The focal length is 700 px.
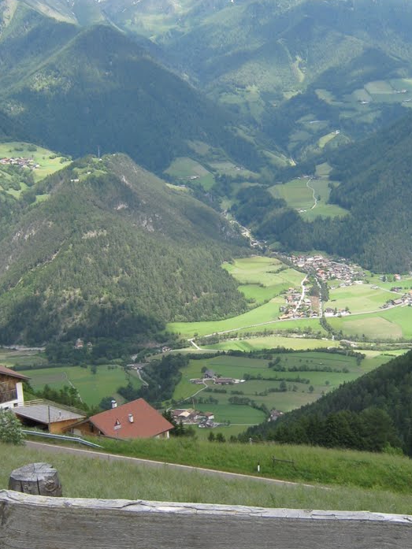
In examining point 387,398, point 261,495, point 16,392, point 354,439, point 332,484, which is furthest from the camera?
point 387,398

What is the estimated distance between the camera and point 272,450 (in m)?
30.3

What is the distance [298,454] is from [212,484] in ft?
31.6

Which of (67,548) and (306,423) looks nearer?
(67,548)

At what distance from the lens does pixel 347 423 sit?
45.6 metres

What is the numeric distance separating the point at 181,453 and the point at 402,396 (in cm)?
4728

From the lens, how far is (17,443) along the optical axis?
99.8 ft

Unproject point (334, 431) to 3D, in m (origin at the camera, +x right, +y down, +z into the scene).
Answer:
(8.26, 10.10, 44.63)

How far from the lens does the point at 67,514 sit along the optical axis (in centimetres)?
358

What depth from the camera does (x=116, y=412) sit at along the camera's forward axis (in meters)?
44.8

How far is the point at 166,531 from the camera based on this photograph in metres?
3.56

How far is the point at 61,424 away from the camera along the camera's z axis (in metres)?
43.1

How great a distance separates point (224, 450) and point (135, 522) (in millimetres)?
27824

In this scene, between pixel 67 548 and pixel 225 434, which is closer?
pixel 67 548

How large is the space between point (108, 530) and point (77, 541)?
0.17m

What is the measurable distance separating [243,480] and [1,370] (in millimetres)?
31985

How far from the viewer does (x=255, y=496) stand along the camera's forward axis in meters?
16.9

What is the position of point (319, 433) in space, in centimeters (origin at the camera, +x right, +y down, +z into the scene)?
(734, 1031, 4492)

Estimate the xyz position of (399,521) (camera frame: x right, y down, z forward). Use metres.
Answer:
(0.98, 1.25, 3.48)

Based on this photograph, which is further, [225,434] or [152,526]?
[225,434]

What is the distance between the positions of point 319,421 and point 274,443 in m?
11.0

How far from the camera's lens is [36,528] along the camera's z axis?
142 inches

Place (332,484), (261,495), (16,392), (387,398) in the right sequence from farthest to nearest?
(387,398), (16,392), (332,484), (261,495)
